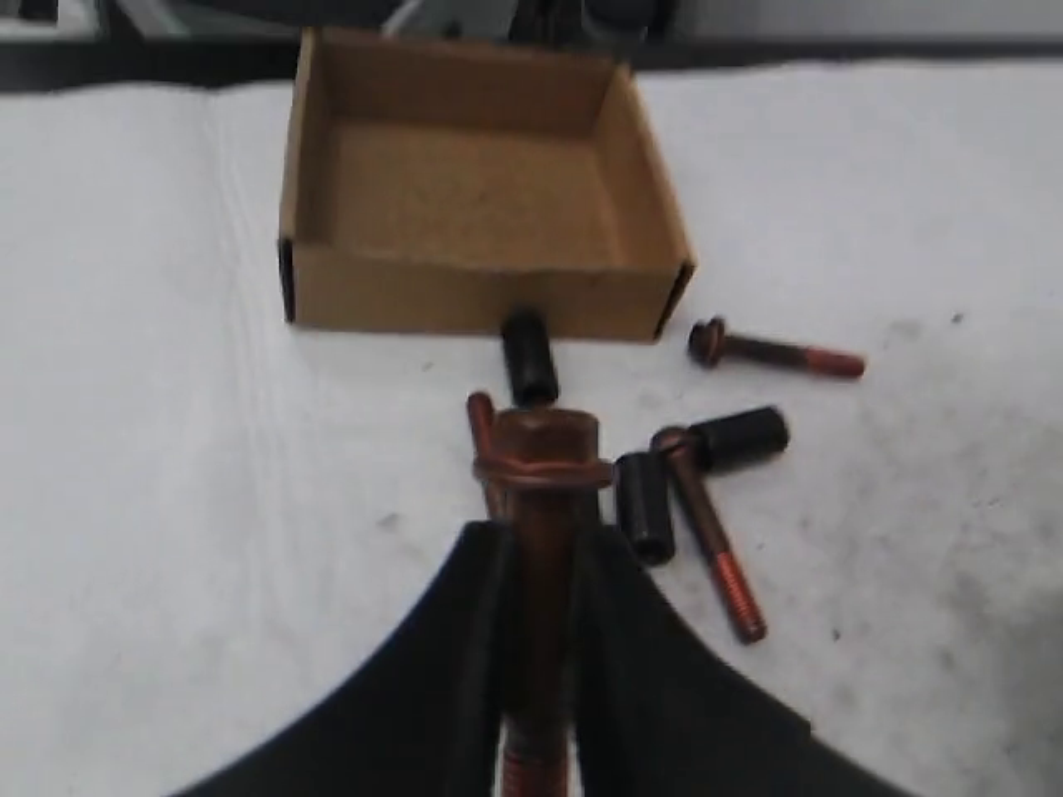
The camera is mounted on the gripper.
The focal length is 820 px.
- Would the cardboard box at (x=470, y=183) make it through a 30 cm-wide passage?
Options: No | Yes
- Yes
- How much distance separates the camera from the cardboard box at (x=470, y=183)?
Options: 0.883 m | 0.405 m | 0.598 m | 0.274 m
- 0.405 m
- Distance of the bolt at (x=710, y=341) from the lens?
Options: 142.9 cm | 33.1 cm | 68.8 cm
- 33.1 cm
